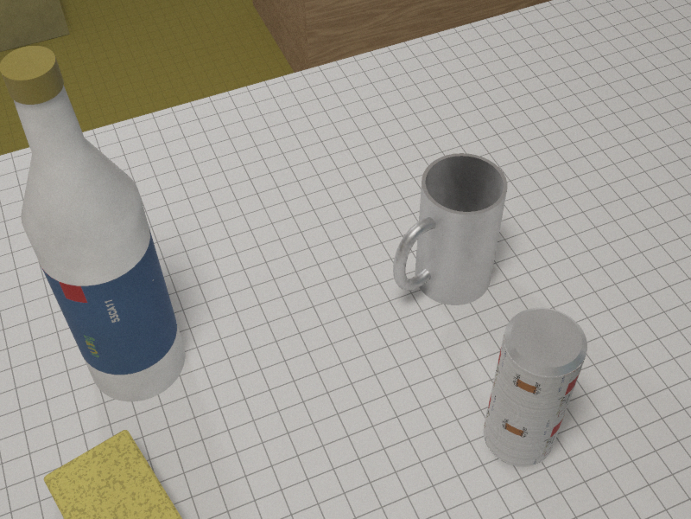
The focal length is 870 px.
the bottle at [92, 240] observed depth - 54 centimeters.
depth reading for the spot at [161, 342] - 65 centimeters.
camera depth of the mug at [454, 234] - 67 centimeters.
